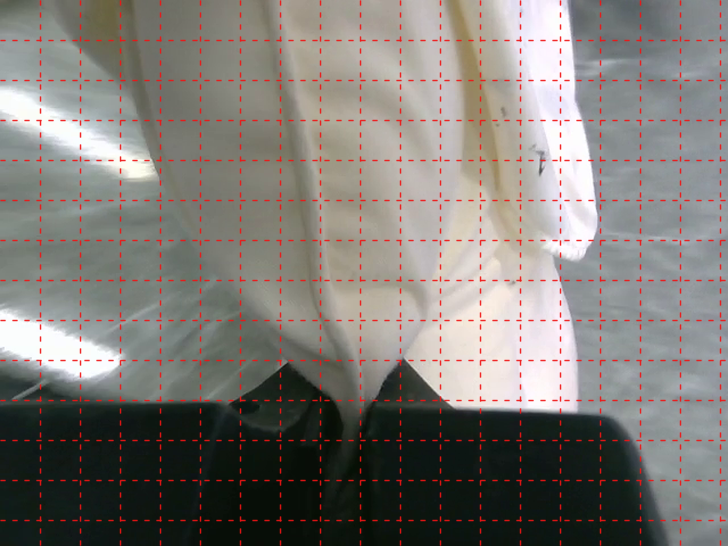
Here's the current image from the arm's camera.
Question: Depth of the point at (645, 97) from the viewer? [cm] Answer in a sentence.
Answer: That's 46.7cm.

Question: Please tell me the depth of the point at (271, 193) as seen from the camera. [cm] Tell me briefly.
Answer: Roughly 9.8cm.

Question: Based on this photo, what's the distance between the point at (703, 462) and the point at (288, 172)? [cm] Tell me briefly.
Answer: About 56.6cm.

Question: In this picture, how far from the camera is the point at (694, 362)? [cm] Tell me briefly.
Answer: Depth: 47.0cm.

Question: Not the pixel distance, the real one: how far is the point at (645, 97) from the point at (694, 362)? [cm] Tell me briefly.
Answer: Looks like 28.6cm.

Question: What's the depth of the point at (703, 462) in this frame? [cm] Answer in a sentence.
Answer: The depth is 46.6cm.

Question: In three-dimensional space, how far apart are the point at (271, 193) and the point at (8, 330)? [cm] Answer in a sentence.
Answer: I get 23.3cm.

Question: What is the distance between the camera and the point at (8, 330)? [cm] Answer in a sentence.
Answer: The point at (8, 330) sits about 24.2cm away.

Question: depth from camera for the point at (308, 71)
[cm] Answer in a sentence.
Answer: Its depth is about 9.7cm.

